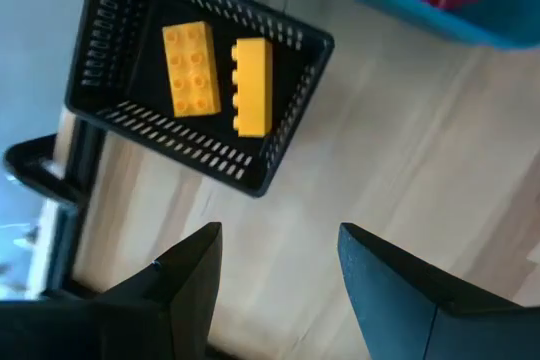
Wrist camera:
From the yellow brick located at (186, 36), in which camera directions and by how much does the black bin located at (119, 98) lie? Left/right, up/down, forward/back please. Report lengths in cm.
left: 6.1 centimetres; down: 3.5 centimetres; forward: 3.4 centimetres

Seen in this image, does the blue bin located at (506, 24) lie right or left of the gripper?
right

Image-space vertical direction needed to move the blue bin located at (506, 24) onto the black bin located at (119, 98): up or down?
down

